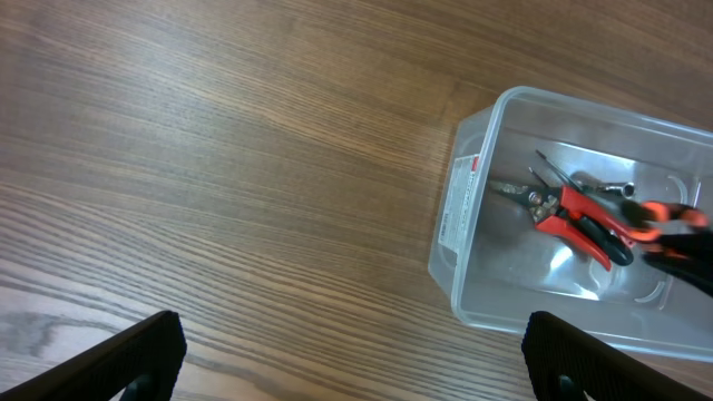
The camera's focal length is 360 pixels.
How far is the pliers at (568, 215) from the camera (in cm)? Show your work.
Real span ≈ 14.6 cm
Edges: (512, 182), (632, 254)
Span in pixels = √((632 - 512)² + (254 - 182)²) = 140 px
Distance from the camera = focal length × real span / span in pixels = 360 × 14.6 / 140 = 37.5 cm
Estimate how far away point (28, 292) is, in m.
0.33
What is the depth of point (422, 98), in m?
0.35
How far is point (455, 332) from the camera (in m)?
0.38
